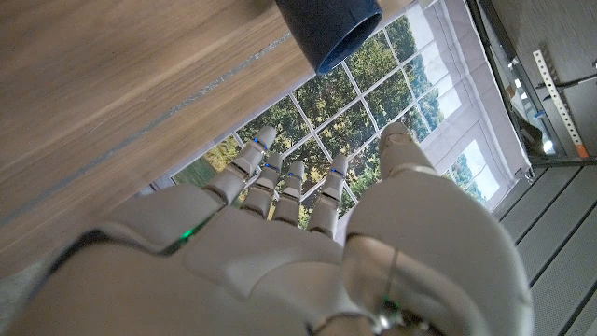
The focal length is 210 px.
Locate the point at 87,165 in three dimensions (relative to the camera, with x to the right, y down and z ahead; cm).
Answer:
(-30.4, -1.3, 29.3)

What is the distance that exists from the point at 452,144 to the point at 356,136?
432mm

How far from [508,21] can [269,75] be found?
6.710ft

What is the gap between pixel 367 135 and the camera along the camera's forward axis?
0.697m

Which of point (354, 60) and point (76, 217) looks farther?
point (354, 60)

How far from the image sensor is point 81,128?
0.744 ft

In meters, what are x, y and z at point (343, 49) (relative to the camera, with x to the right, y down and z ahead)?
(0.047, -0.132, 0.236)

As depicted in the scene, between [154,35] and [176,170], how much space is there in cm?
42.4

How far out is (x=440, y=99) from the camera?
793 mm

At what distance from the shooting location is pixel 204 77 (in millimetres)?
295

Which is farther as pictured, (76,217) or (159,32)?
(76,217)

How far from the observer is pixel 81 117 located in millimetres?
214

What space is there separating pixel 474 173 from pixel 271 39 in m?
0.931

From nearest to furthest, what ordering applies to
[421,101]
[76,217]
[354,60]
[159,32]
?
[159,32]
[76,217]
[354,60]
[421,101]

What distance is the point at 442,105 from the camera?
31.34 inches

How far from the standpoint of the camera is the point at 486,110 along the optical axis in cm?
86.3

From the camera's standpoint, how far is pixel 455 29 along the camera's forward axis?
2.651 ft

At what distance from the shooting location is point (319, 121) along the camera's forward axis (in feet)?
2.130

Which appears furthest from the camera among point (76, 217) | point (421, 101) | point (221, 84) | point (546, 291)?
point (546, 291)

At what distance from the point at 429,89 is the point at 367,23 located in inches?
27.91

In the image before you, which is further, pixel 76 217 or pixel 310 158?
pixel 310 158

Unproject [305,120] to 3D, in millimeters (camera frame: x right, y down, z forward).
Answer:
(10, -155, 637)

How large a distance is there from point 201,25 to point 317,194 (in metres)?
0.501
